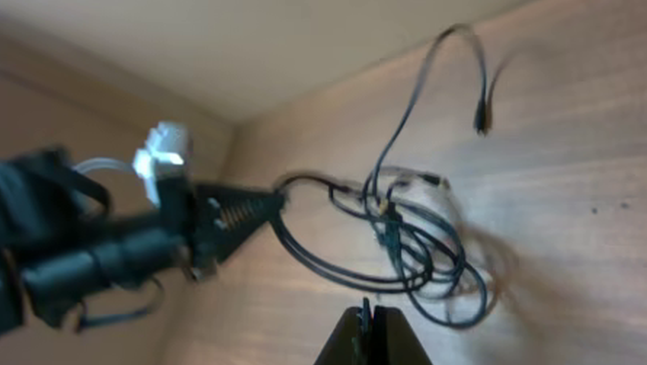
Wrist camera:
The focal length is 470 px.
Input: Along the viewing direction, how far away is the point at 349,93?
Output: 82.2 centimetres
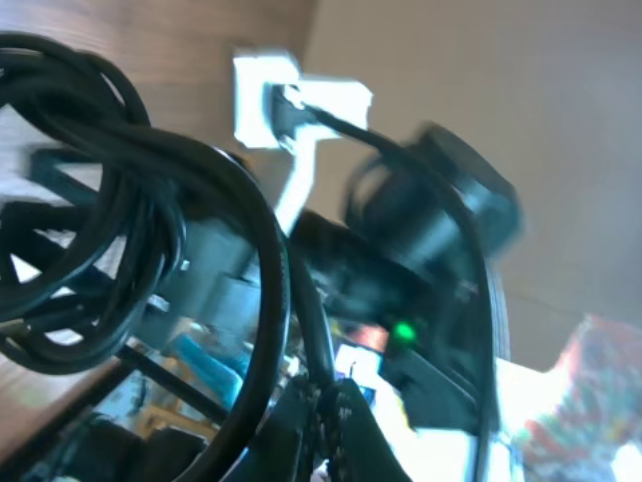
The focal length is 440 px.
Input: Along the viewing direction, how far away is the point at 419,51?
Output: 72.0 centimetres
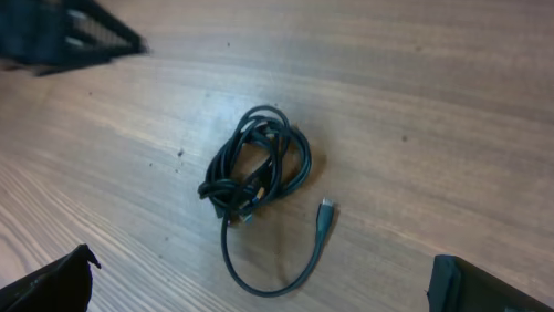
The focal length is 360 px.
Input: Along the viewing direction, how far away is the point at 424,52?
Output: 40.0 centimetres
